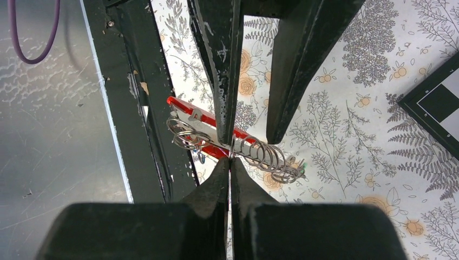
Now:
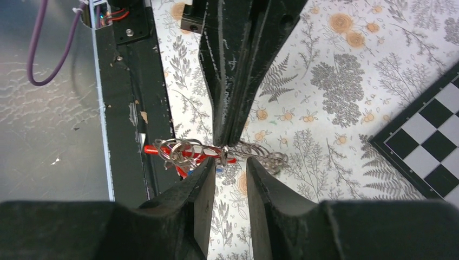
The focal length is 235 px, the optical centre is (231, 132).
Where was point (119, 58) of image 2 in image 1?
[110, 23]
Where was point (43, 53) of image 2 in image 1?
[34, 24]
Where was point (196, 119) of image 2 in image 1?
[198, 87]
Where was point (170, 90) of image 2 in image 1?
[169, 56]
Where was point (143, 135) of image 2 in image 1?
[145, 107]
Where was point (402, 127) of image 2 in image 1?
[443, 83]
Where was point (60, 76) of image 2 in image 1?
[56, 49]
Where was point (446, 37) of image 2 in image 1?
out of view
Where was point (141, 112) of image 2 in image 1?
[141, 83]
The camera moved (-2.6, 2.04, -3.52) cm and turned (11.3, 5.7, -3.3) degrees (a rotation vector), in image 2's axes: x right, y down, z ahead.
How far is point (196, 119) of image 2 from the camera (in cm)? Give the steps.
Same point in image 1: (198, 87)
Lens distortion: small
With the camera's turn undone = (198, 87) rotated by (-11.3, -5.7, 3.3) degrees = (176, 131)
Parallax in x = 176 - 196 = -20 px
Pixels from centre = 176 - 231 = -55 px
Depth = (focal length · move right - pixels from centre · move ahead) / parallax = (235 · (-2.6) - (-55) · (-3.52)) / (-20) = (-611 - 193.6) / (-20) = -804.6 / (-20) = 40.2 cm
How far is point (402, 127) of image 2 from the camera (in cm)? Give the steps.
Same point in image 1: (443, 83)
Lens distortion: small
With the camera's turn undone = (443, 83) rotated by (-11.3, -5.7, 3.3) degrees = (402, 142)
Parallax in y = 142 - 127 = 15 px
Pixels from centre = 142 - 132 = 10 px
Depth = (focal length · move down - pixels from centre · move ahead) / parallax = (235 · 2.04 - 10 · (-3.52)) / 15 = (479.4 - (-35.2)) / 15 = 514.6 / 15 = 34.3 cm
